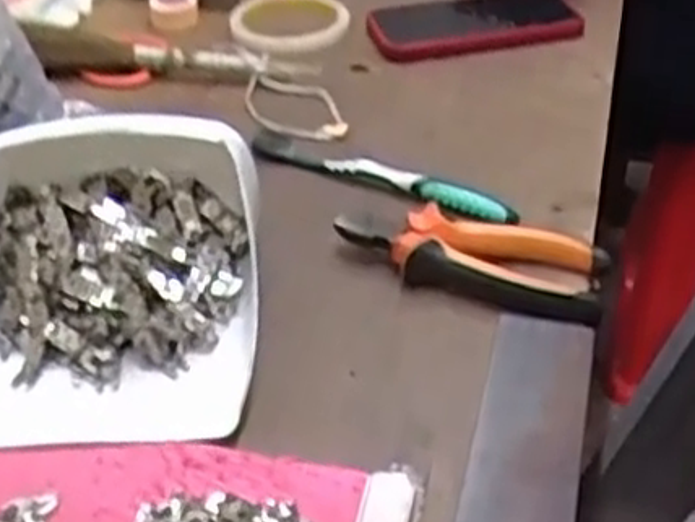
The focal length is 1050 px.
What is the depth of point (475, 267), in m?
0.570
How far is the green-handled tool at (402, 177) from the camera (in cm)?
66.1
